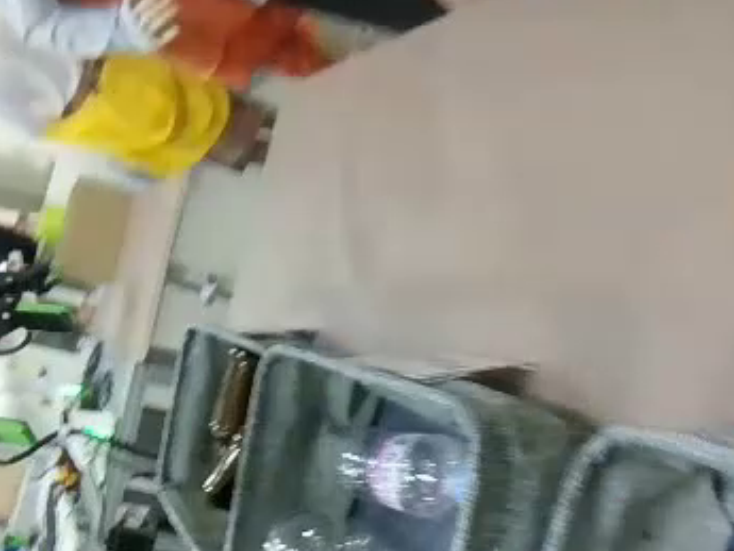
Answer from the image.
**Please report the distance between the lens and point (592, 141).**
Around 49.3 centimeters

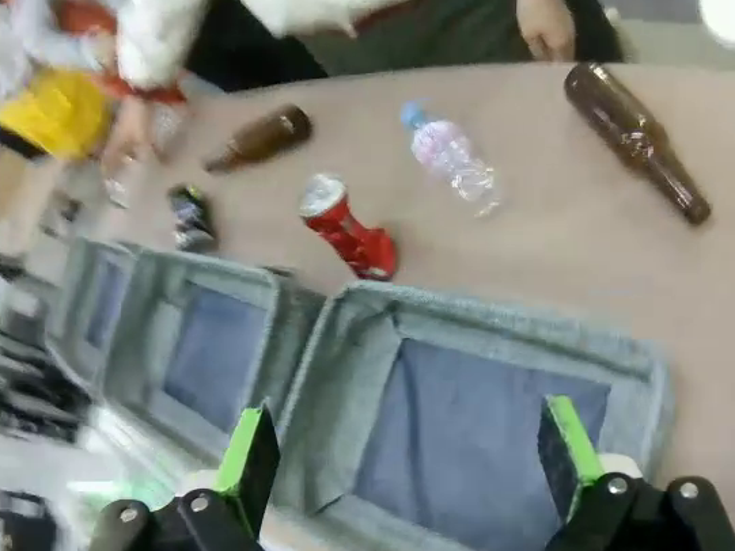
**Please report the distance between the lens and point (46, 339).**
Around 77.1 centimeters

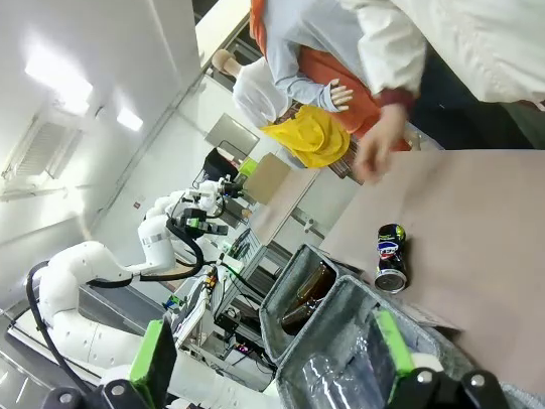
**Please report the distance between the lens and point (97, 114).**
Around 310.8 centimeters

